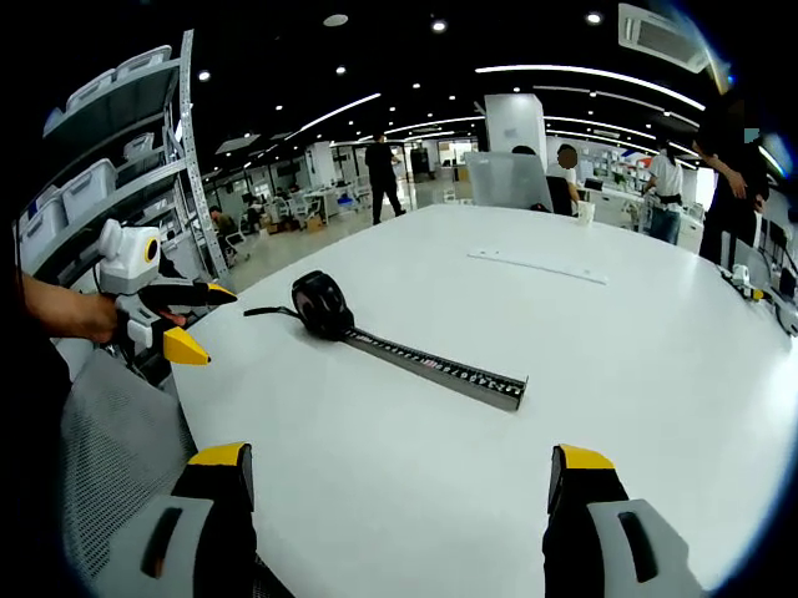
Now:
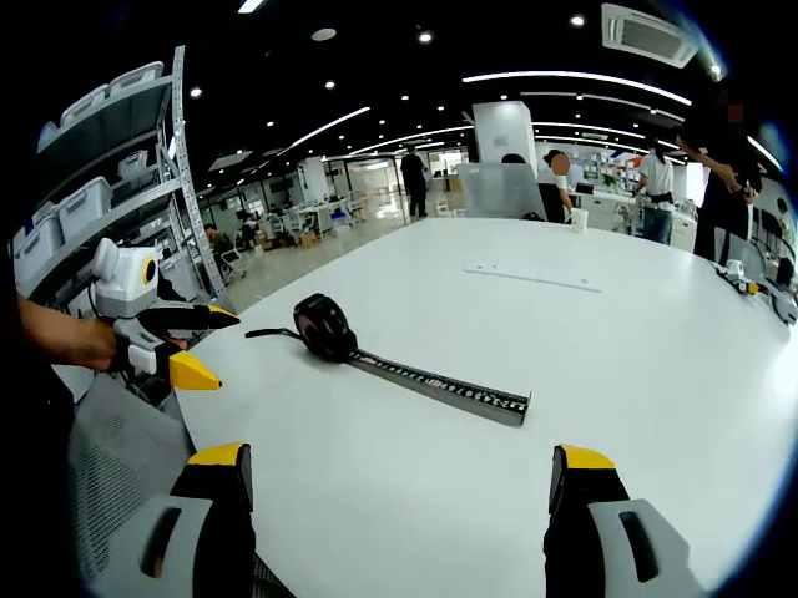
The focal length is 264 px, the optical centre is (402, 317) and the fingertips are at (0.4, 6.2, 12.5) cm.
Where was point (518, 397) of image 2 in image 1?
[514, 381]
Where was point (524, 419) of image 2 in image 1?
[519, 403]
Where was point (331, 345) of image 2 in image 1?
[326, 322]
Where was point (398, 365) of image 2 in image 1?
[394, 344]
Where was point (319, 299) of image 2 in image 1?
[317, 276]
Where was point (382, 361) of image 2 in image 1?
[378, 340]
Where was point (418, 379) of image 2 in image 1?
[413, 359]
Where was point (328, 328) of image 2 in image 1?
[325, 305]
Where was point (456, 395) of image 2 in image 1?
[451, 376]
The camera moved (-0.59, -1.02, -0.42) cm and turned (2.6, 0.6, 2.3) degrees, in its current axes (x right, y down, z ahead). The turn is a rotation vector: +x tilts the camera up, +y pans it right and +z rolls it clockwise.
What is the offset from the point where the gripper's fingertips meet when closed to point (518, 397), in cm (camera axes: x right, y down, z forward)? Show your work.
Same point in image 1: (514, 381)
Lens distortion: small
Corrected for the turn = (514, 381) rotated by (-2.6, -0.6, -2.3) degrees = (515, 389)
Parallax in y = 389 - 397 = -8 px, too small to triangulate
Depth: about 22.7 cm
Right of the camera: about 11.1 cm
Down from the camera: about 7.6 cm
Offset = (right, down, depth) - fingertips = (11.1, 7.6, 22.7) - (0.4, 6.2, 12.5) = (10.7, 1.4, 10.2) cm
Between the fingers? no
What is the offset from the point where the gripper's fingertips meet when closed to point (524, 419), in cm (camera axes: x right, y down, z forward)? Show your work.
Same point in image 1: (519, 403)
Lens distortion: too large to triangulate
Depth: about 21.2 cm
Right of the camera: about 11.2 cm
Down from the camera: about 9.4 cm
Offset = (right, down, depth) - fingertips = (11.2, 9.4, 21.2) - (0.4, 6.2, 12.5) = (10.8, 3.2, 8.7) cm
Between the fingers? no
